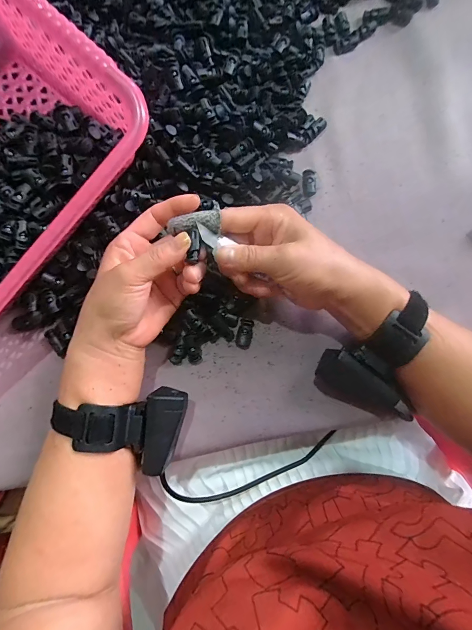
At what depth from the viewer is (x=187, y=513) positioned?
390 mm

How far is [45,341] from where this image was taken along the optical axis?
0.34 m

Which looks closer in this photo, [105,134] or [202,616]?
[202,616]

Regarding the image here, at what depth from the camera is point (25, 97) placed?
33.8cm

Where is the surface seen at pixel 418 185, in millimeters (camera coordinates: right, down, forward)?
(198, -141, 373)

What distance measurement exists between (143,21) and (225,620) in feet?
1.72

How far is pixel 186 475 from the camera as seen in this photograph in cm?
40.8

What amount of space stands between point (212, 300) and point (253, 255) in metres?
0.09

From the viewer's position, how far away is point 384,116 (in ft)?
1.28

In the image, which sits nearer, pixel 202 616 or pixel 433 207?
pixel 202 616

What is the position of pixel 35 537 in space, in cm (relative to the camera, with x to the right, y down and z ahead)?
(-14.6, 16.3, 25.2)

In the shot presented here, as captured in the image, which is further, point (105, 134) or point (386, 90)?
point (386, 90)

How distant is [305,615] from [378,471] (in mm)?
203

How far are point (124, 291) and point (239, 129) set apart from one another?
0.695ft

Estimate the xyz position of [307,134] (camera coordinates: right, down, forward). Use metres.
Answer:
(0.078, -0.197, 0.376)

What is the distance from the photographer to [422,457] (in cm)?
40.3

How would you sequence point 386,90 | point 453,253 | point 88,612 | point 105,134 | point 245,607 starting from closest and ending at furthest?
point 245,607, point 88,612, point 105,134, point 453,253, point 386,90

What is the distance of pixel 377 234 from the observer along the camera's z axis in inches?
14.47

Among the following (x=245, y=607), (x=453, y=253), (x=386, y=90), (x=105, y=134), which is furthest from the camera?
(x=386, y=90)

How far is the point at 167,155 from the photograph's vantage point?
335mm

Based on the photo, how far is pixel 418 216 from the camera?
368mm

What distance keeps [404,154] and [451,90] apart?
3.85 inches

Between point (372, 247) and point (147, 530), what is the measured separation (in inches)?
16.23
